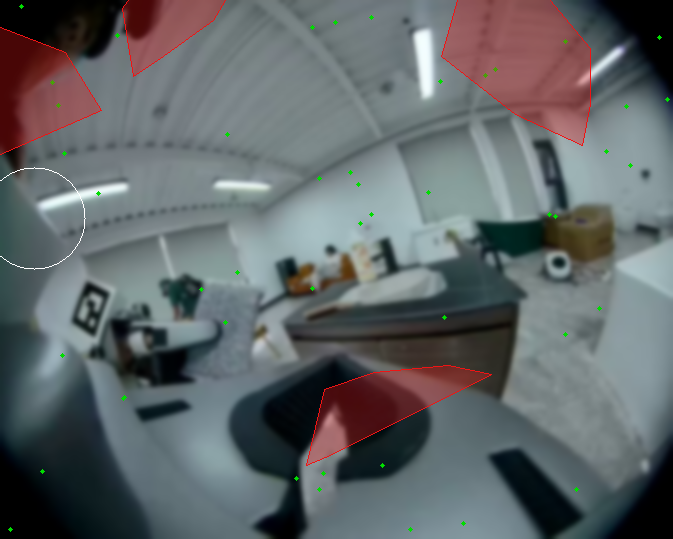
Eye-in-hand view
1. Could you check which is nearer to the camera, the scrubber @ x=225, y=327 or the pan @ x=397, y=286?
scrubber
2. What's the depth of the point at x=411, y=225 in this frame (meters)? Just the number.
2.95
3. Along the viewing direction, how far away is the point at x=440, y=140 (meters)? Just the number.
2.36
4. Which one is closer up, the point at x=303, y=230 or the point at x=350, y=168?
point at x=350, y=168
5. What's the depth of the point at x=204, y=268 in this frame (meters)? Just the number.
3.15
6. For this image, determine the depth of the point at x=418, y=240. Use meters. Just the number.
2.69
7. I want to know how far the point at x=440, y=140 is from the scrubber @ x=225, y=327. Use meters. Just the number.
3.93
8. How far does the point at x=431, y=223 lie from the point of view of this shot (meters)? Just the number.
2.82
